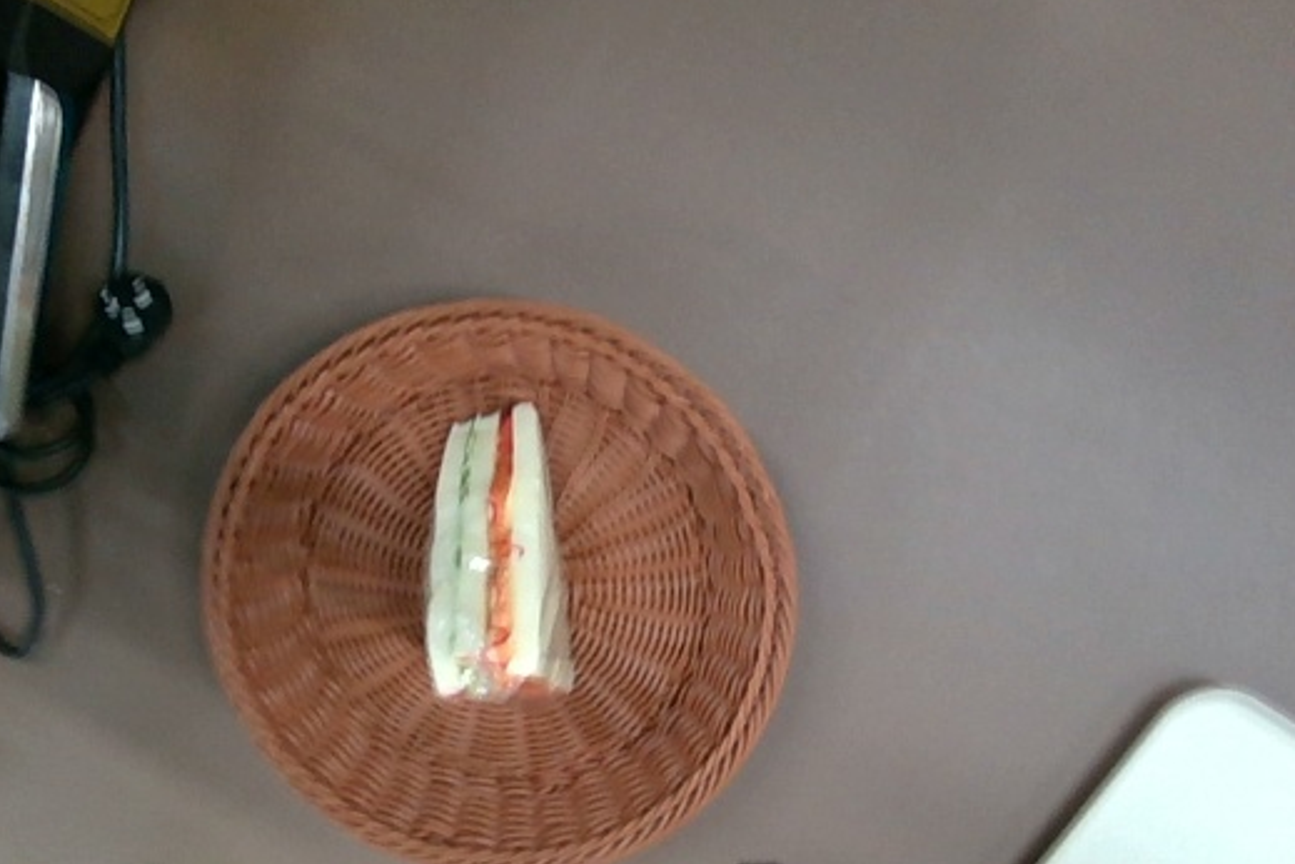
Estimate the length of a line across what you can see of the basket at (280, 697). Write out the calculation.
Physical size ≈ 29.2 cm
Opposite edges: (203, 588), (794, 588)
Size in the image = 794 − 203 = 591 px
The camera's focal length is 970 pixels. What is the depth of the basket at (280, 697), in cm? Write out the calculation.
Distance from the camera = focal length × physical size / size in the image = 970 × 29.2 / 591 = 47.9 cm
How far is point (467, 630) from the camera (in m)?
0.411
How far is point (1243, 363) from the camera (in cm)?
47.9
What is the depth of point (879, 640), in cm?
52.1
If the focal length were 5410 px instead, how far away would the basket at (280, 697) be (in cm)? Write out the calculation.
Distance from the camera = focal length × physical size / size in the image = 5410 × 29.2 / 591 = 267.3 cm
